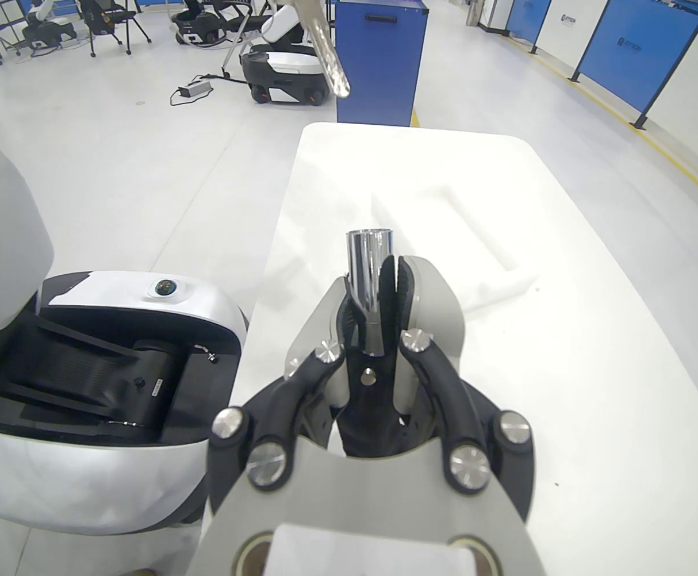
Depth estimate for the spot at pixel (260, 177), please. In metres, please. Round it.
The camera is 1.63 metres from the spot at pixel (260, 177).
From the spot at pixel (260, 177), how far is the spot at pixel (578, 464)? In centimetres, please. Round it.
They're about 178 centimetres apart.
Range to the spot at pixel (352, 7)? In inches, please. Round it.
It's about 45 inches away.
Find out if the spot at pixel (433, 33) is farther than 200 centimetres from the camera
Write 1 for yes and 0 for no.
1
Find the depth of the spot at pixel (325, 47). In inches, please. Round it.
It's about 4 inches away.
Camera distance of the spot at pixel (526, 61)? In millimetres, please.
Depth: 3665 millimetres.
